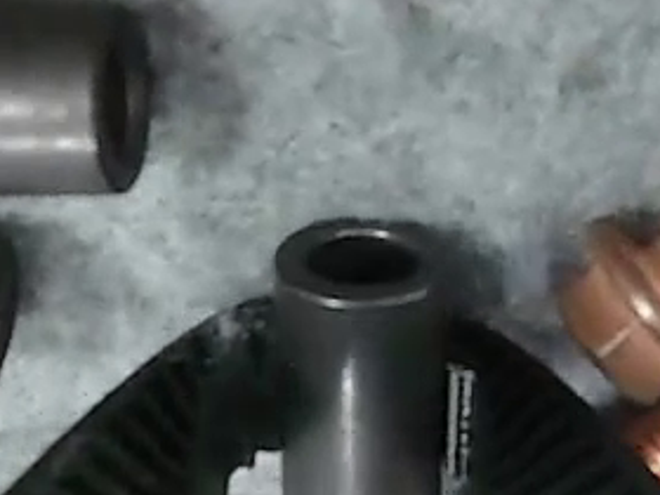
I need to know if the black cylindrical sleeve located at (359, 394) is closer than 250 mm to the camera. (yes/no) Yes.
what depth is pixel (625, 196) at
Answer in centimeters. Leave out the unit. 10.3
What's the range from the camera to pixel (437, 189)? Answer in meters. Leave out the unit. 0.105
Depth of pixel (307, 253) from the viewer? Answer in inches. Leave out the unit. 4.1
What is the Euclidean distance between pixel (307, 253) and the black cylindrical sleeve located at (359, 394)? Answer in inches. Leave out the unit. 0.6
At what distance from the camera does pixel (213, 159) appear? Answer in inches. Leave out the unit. 4.2
